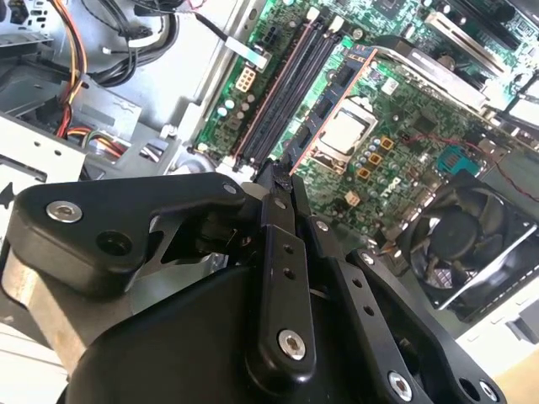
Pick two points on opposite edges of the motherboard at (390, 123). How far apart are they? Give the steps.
True span ≈ 24.7 cm
Opposite edges: (206, 123), (502, 123)
Apparent span = 502 - 206 = 296 px
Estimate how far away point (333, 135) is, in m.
0.32
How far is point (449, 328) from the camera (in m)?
0.26
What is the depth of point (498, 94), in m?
0.31
